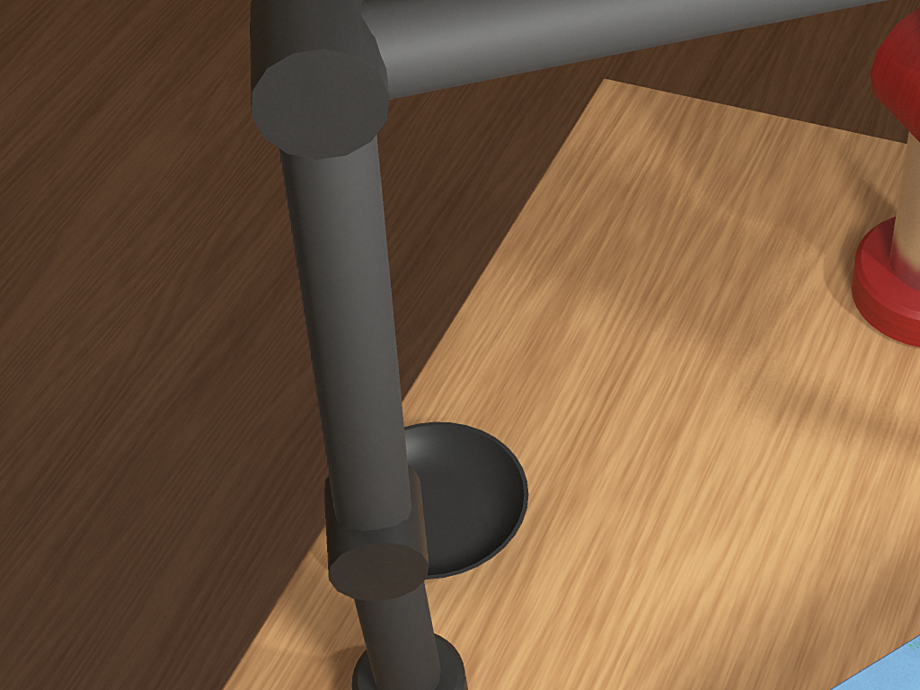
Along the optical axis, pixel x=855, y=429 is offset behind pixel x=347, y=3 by 484 mm.
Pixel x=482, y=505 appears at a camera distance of 1064 mm.
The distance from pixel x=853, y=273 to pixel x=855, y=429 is 139 mm.
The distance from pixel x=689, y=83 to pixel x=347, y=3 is 2126 mm.
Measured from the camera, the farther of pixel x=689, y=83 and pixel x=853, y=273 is pixel x=689, y=83.
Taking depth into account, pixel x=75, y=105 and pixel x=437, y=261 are 783 mm apart.
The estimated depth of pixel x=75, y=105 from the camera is 2770 mm.
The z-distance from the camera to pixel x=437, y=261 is 2425 mm.
